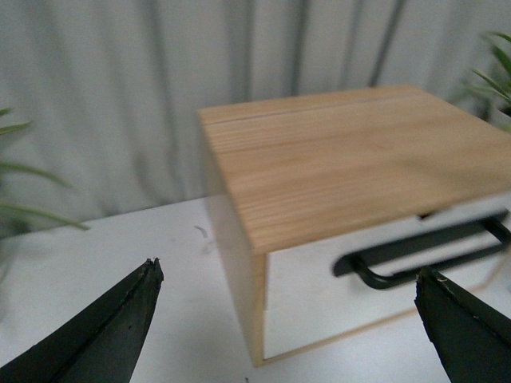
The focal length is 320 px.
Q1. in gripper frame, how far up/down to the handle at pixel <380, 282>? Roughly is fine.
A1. 13 centimeters down

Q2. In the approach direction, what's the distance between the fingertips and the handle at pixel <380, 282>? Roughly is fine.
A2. 12 centimeters

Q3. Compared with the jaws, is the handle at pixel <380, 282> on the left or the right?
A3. right

